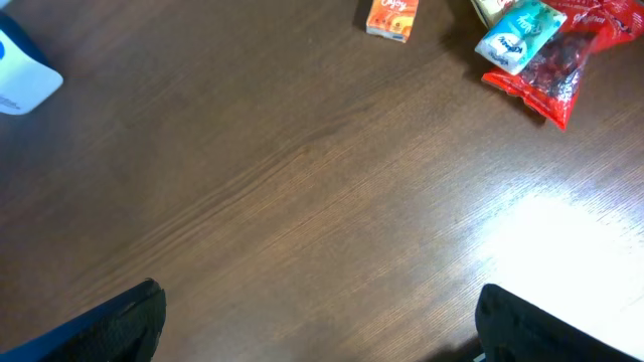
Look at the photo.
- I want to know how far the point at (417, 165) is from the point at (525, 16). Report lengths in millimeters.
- Close to 198 mm.
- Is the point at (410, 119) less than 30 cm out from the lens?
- nope
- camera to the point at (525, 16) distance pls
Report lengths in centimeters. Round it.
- Approximately 35 cm.
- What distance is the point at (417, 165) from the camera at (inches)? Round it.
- Its depth is about 16 in.
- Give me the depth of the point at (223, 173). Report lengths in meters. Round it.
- Around 0.43 m.
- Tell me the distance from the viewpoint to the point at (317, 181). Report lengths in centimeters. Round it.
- Somewhere near 42 cm.
